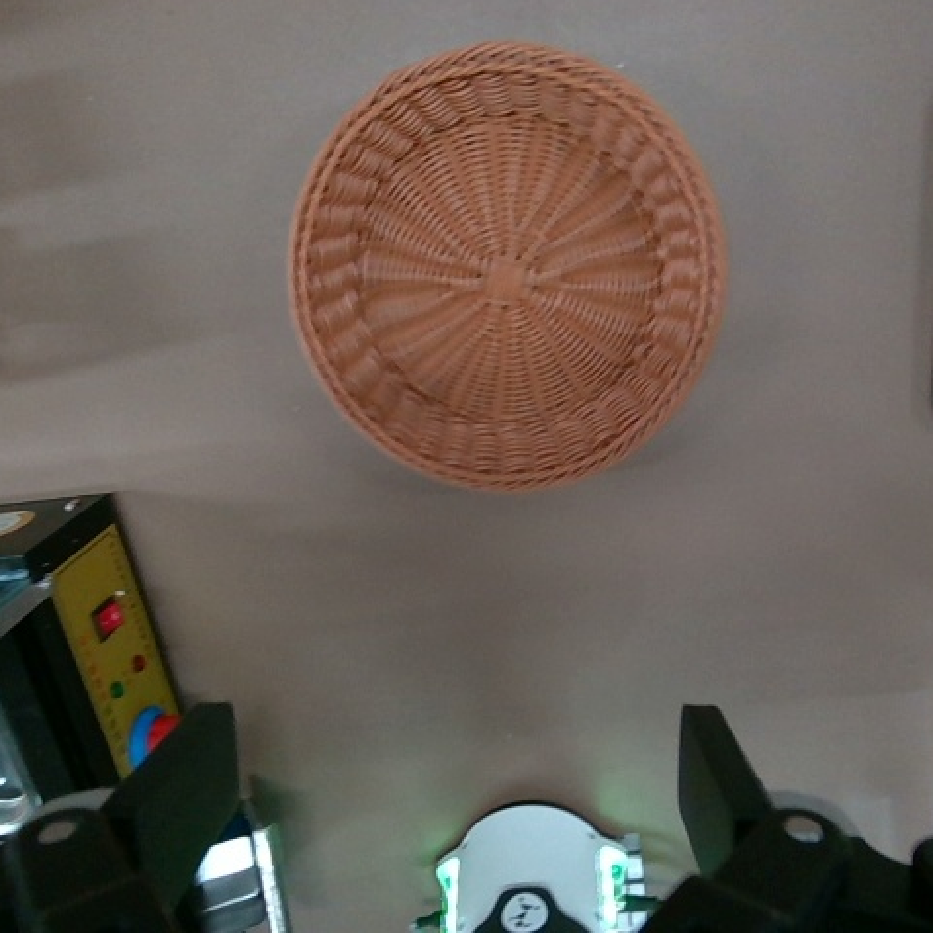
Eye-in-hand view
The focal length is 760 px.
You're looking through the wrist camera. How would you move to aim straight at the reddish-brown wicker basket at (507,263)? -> 6 mm to the right, then 137 mm up
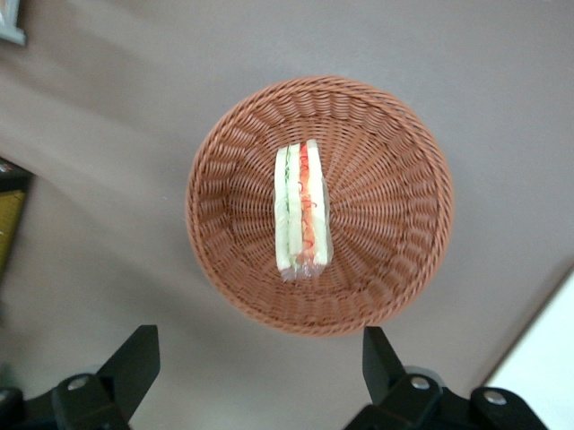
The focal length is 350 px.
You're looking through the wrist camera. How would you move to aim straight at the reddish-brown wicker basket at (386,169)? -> 126 mm to the right, then 69 mm up
